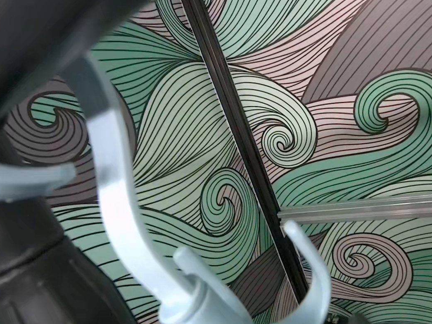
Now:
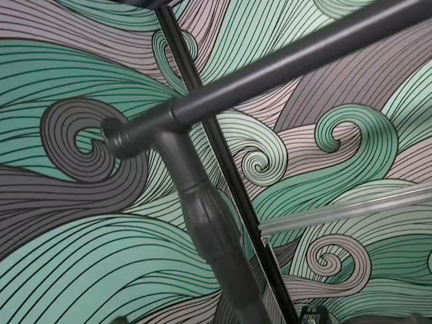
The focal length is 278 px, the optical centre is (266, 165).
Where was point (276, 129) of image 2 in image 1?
[304, 100]
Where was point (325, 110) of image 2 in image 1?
[371, 77]
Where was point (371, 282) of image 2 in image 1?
[410, 294]
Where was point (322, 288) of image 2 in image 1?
[349, 290]
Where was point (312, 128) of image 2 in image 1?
[351, 101]
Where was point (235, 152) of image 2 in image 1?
[254, 125]
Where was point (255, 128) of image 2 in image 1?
[279, 97]
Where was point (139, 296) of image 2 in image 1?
hidden
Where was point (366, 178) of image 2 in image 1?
[421, 171]
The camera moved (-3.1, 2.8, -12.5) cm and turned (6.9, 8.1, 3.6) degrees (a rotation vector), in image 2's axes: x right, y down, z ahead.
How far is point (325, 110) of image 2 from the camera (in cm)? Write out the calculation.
In image 1: (371, 77)
Lens distortion: small, but non-square pixels can throw off triangulation
Depth ≈ 62.3 cm
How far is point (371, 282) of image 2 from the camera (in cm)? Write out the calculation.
In image 1: (410, 294)
Lens distortion: small, but non-square pixels can throw off triangulation
Depth ≈ 72.1 cm
